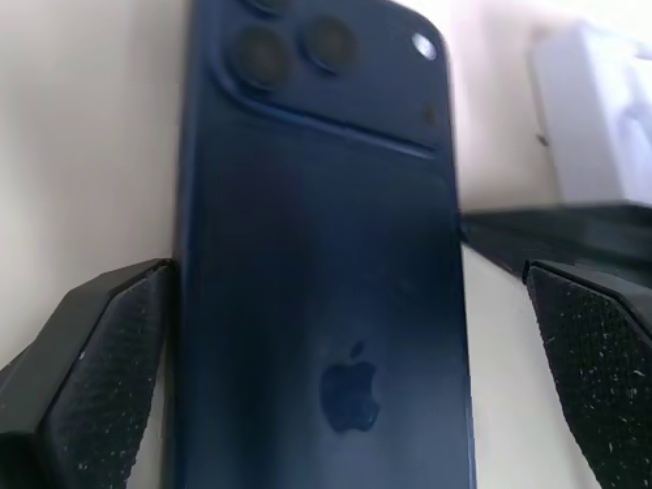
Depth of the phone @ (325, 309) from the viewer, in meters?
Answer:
Approximately 0.105 meters
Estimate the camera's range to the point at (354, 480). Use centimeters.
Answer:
Approximately 10.3 centimeters
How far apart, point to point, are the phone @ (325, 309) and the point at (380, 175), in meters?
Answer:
Approximately 0.035 meters
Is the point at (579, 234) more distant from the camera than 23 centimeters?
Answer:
No
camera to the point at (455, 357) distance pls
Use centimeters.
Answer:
Approximately 12.4 centimeters
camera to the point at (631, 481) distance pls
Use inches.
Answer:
Approximately 2.8 inches
